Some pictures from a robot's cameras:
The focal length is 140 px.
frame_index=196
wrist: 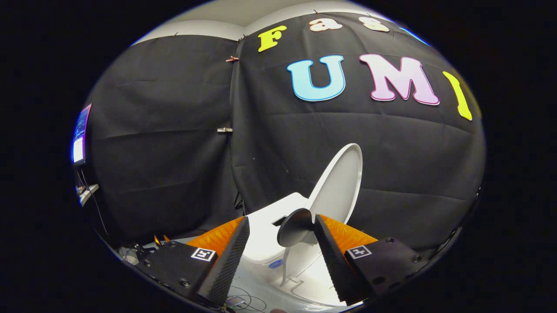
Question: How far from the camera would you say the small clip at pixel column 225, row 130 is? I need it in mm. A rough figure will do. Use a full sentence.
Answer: The picture puts the small clip at pixel column 225, row 130 at a depth of 853 mm.

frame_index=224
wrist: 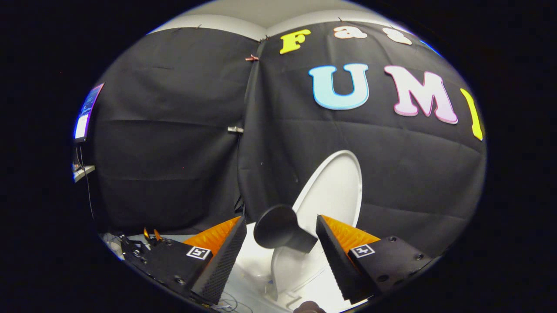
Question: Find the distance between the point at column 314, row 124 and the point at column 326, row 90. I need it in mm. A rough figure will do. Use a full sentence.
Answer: Going straight from the point at column 314, row 124 to the point at column 326, row 90 covers 207 mm.

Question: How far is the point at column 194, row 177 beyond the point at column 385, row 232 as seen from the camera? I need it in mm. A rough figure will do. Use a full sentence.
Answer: The point at column 194, row 177 is farther from the camera than the point at column 385, row 232 by 307 mm.

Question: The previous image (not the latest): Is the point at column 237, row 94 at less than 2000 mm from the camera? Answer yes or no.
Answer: Yes.

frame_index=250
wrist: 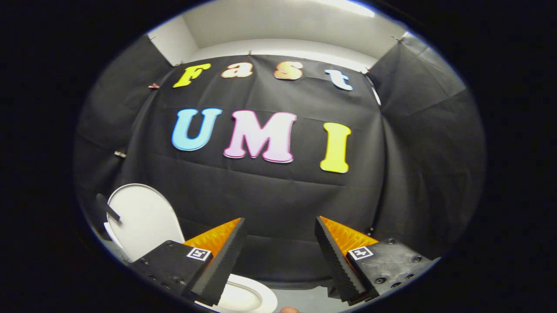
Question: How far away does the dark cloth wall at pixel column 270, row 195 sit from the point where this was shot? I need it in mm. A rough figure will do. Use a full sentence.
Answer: The dark cloth wall at pixel column 270, row 195 sits 610 mm from the camera.

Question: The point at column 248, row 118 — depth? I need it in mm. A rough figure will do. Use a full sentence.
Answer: From the lens, the point at column 248, row 118 is about 658 mm away.

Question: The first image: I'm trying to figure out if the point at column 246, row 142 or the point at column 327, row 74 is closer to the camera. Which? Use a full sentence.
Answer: Comparing how far the point at column 246, row 142 and the point at column 327, row 74 are from the camera, the nearer is the point at column 327, row 74.

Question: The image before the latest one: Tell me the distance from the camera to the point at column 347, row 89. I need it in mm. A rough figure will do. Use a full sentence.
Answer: The point at column 347, row 89 sits 517 mm from the camera.

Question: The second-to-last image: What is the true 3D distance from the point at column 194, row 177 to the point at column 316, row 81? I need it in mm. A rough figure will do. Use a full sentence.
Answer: distance from the point at column 194, row 177 to the point at column 316, row 81 is roughly 945 mm

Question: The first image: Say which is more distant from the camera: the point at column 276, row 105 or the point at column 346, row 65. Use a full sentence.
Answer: Of the point at column 276, row 105 and the point at column 346, row 65, the one sitting further away is the point at column 276, row 105.

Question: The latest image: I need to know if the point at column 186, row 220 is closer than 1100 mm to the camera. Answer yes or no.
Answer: Yes.

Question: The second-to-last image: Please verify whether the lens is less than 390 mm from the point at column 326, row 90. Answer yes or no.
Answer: No.

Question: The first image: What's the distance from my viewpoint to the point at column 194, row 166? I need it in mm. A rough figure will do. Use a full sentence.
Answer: Relative to the camera, the point at column 194, row 166 sits at a depth of 778 mm.

